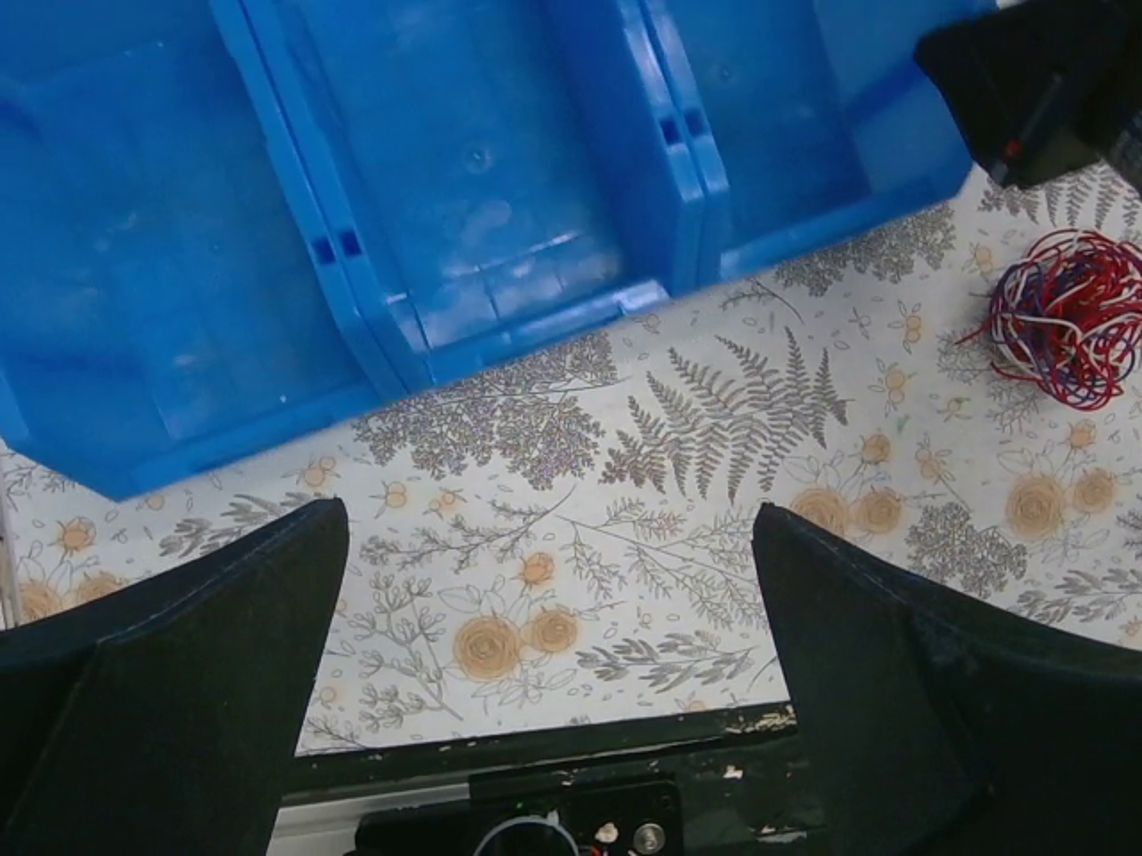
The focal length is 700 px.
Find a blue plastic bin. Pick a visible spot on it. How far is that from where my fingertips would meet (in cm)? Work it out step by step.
Where the fingertips would meet: pixel (550, 519), depth: about 14.9 cm
Blue plastic bin: pixel (496, 164), depth: about 39.5 cm
Forward = object depth - fingertip depth = 39.5 - 14.9 = 24.6 cm
Right of the fingertips: about -3.3 cm
Down from the fingertips: about -17.1 cm
Distance = sqrt(forward^2 + right^2 + down^2) = sqrt(24.6^2 + (-3.3)^2 + (-17.1)^2) = 30.1 cm
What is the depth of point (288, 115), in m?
0.28
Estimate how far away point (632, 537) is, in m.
0.42
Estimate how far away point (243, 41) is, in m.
0.28
